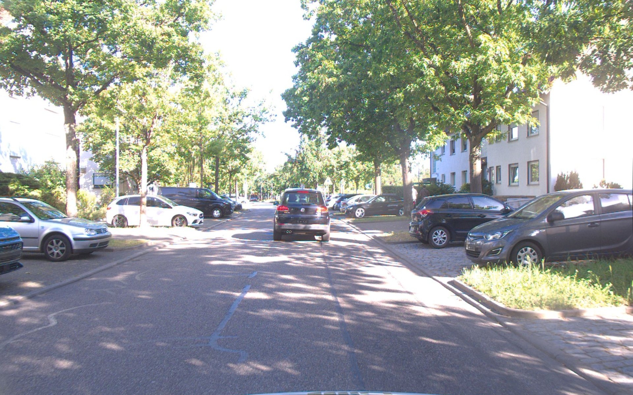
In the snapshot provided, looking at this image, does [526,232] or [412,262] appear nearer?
[526,232]

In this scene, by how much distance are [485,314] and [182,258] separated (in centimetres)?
794

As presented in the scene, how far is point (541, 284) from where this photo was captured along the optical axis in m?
7.86

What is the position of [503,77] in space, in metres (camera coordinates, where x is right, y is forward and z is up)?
(5.32, 15.59, 3.27)

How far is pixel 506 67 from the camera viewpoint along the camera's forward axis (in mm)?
15591

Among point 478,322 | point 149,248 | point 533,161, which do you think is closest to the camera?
point 478,322

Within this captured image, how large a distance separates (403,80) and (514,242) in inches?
477

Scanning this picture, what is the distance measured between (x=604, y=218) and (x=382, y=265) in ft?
14.5

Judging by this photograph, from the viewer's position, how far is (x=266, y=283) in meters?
8.91

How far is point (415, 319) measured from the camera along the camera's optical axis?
263 inches

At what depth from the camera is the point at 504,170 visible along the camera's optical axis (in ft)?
119

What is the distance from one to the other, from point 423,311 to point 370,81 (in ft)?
42.0

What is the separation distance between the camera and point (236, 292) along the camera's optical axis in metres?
8.13

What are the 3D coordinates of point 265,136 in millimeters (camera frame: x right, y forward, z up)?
(-5008, 47482, 4955)

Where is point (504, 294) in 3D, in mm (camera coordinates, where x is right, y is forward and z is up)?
(2649, 7713, -1383)

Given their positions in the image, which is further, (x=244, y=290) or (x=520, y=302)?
(x=244, y=290)

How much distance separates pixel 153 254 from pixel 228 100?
3218cm

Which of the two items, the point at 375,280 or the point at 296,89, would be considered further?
the point at 296,89

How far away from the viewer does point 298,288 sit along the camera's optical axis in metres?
8.50

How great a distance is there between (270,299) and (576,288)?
4240 millimetres

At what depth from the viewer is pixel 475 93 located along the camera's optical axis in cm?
1793

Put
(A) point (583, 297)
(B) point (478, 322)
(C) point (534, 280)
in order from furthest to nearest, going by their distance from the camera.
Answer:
1. (C) point (534, 280)
2. (A) point (583, 297)
3. (B) point (478, 322)

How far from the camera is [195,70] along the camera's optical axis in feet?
58.8
